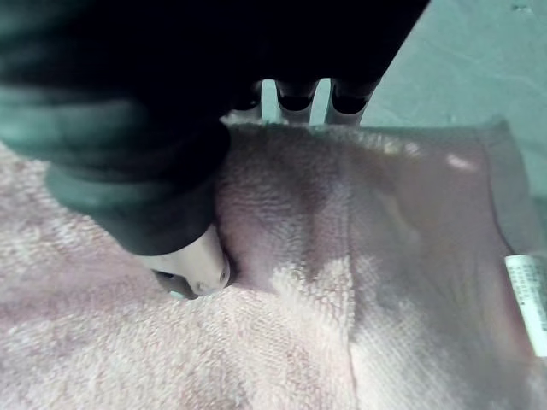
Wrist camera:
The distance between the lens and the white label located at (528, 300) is 106 mm.
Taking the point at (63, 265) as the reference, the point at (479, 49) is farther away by 164 mm.
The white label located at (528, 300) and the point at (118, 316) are 160 mm apart.
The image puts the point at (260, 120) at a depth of 107 mm.
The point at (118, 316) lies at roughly 88 mm from the camera.
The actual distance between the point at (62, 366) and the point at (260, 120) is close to 125 mm.
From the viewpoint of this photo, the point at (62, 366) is 100 mm away.
